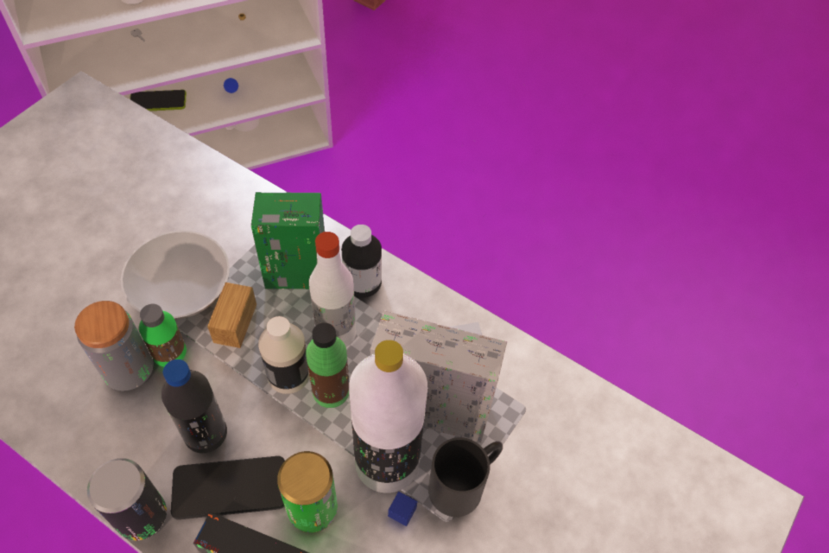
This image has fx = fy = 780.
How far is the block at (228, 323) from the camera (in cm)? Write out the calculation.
True span ≈ 9.2 cm
Edges: (221, 344), (243, 285)
Span in the image = √((243 − 221)² + (344 − 285)²) = 63 px
Distance from the camera = focal length × true span ÷ span in the image = 780 × 9.2 ÷ 63 = 113.9 cm
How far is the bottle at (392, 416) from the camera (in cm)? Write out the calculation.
True span ≈ 8.2 cm
Edges: (351, 416), (424, 416)
Span in the image = 424 − 351 = 73 px
Distance from the camera = focal length × true span ÷ span in the image = 780 × 8.2 ÷ 73 = 87.6 cm
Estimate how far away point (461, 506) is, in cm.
99.2
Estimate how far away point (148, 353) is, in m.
1.109
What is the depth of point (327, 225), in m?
1.293
